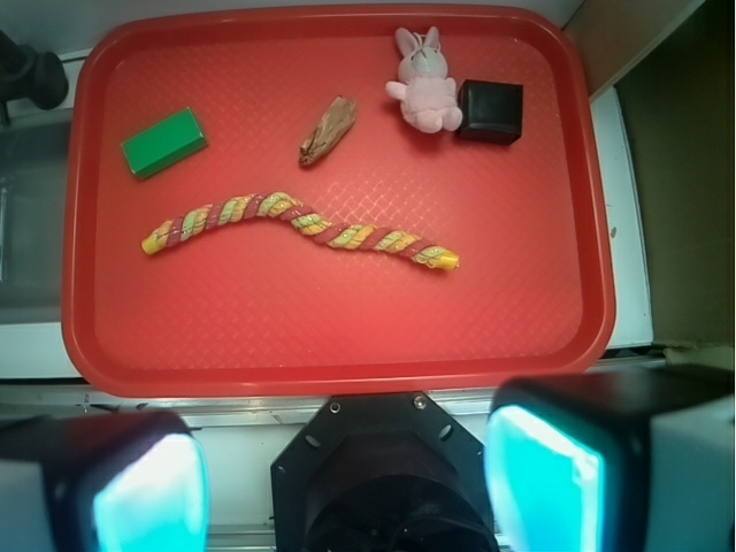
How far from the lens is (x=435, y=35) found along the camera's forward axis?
28.8 centimetres

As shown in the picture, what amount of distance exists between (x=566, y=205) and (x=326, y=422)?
243 mm

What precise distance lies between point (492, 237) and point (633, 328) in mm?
139

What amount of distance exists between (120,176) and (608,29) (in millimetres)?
385

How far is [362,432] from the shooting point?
0.250 meters

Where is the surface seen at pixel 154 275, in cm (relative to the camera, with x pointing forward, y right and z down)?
(27.6, -14.4, -0.5)

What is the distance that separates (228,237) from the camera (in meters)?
0.279

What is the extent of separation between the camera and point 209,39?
11.57 inches

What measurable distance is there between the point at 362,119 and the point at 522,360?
0.219 metres

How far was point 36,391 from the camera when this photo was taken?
272mm

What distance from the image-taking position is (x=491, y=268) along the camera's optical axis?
28.3cm

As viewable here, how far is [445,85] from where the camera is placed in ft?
0.882

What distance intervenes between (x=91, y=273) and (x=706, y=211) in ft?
1.469

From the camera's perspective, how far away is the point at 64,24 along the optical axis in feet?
0.913

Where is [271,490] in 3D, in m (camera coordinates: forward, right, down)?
(0.266, -0.055, 0.149)

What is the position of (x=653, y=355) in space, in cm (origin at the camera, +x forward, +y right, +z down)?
(29.4, 25.1, 6.1)

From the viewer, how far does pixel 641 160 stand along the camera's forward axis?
0.294m

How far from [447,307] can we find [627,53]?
0.732ft
